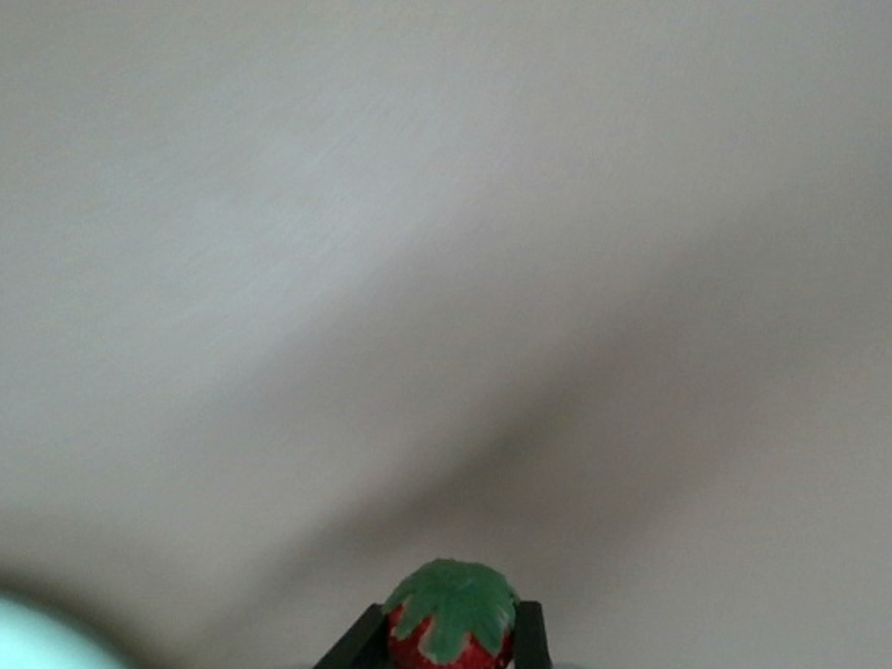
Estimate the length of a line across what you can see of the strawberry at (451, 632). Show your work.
Actual span ≈ 2.9 cm
Endpoints: (388, 625), (513, 640)
Span in the image = √((513 - 388)² + (640 - 625)²) = 126 px
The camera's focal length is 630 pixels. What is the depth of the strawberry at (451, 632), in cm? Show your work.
Distance from the camera = focal length × actual span / span in the image = 630 × 2.9 / 126 = 14.5 cm
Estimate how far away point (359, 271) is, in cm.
22.7
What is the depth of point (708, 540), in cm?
26.6
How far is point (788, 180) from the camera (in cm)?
24.2
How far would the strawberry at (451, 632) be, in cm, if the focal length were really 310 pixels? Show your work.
Distance from the camera = focal length × actual span / span in the image = 310 × 2.9 / 126 = 7.1 cm
